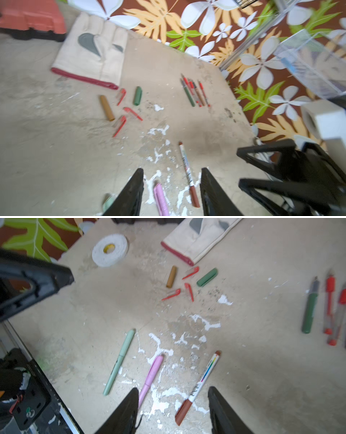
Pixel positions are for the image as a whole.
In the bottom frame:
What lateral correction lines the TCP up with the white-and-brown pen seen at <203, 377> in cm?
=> 5.7 centimeters right.
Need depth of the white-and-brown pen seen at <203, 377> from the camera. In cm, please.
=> 22.4 centimeters.
